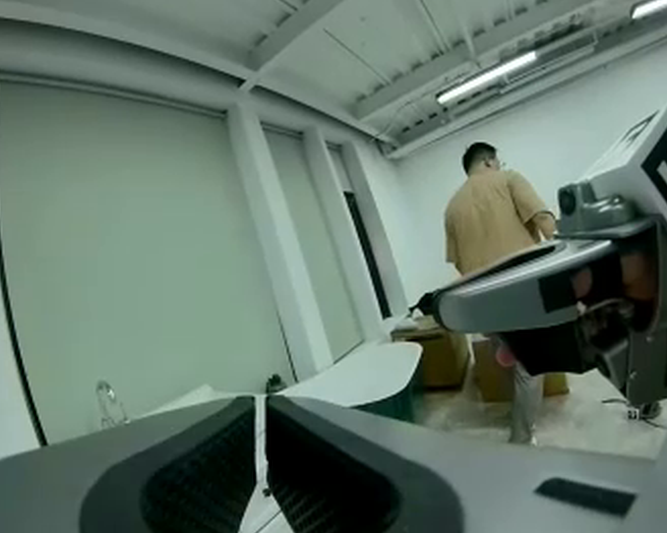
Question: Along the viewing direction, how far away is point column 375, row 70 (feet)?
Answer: 9.0

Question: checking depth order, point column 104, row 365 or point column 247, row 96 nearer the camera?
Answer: point column 104, row 365

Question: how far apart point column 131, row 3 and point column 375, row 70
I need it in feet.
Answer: 7.4

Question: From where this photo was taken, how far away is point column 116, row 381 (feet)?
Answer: 3.5

